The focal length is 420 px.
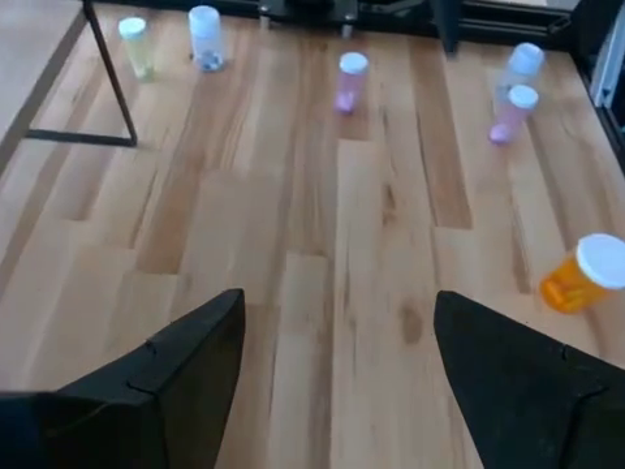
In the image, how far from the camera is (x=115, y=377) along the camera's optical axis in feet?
0.201

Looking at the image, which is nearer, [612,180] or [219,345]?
[219,345]

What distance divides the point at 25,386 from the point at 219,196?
0.699 feet

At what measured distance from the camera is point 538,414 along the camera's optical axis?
0.221ft

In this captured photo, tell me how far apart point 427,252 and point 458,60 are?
0.965 ft

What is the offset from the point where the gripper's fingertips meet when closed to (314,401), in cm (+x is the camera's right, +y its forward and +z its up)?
(-0.8, 20.2, -10.4)

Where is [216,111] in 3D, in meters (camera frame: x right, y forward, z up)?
(-0.104, 0.455, 0.133)

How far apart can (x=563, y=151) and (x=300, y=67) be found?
12.43 inches

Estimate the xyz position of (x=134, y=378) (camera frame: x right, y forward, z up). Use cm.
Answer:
(-2.6, 6.1, -2.1)

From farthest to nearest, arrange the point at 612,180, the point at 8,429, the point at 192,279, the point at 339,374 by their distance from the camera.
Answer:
1. the point at 612,180
2. the point at 192,279
3. the point at 339,374
4. the point at 8,429

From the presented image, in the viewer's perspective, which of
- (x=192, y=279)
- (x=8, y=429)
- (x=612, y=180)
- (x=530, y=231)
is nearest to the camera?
(x=8, y=429)

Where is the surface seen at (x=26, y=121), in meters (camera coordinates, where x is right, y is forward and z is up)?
(-0.169, 0.246, 0.067)

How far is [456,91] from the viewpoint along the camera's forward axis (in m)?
0.507

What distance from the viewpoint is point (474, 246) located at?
1.292 feet

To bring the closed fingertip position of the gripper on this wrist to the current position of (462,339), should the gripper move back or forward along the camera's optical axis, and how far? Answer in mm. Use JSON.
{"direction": "back", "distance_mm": 19}

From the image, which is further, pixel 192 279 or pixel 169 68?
pixel 169 68

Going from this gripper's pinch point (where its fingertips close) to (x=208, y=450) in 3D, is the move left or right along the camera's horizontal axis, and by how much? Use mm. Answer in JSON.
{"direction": "left", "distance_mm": 29}

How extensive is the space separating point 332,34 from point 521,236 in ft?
1.129

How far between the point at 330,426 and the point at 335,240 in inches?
6.16

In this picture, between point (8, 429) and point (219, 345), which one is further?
point (219, 345)

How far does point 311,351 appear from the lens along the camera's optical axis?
1.086 ft

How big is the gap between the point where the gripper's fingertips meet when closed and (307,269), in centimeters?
25.8

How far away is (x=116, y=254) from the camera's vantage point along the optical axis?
14.10 inches

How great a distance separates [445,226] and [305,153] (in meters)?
0.158

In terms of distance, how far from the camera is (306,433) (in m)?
0.301

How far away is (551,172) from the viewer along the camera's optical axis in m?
0.451

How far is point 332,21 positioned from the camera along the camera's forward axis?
52.9 cm
